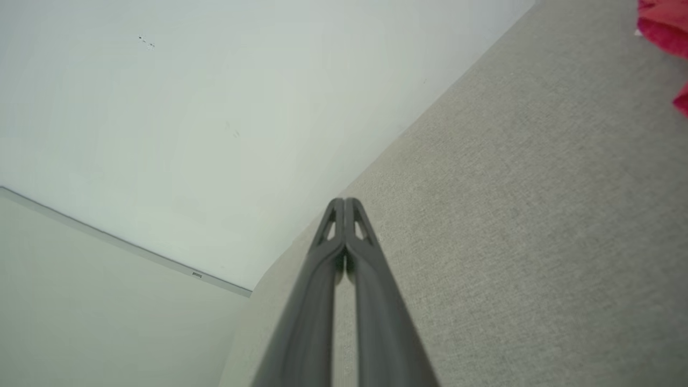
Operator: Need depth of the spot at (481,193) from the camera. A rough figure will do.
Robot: Roughly 23 centimetres
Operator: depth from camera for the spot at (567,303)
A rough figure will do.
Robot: Roughly 14 centimetres
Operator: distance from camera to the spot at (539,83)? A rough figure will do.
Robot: Roughly 24 centimetres
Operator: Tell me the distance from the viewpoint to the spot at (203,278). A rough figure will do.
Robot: Roughly 109 centimetres
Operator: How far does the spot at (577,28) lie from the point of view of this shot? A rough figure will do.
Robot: Roughly 23 centimetres
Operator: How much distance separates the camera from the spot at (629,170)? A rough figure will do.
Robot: Roughly 15 centimetres
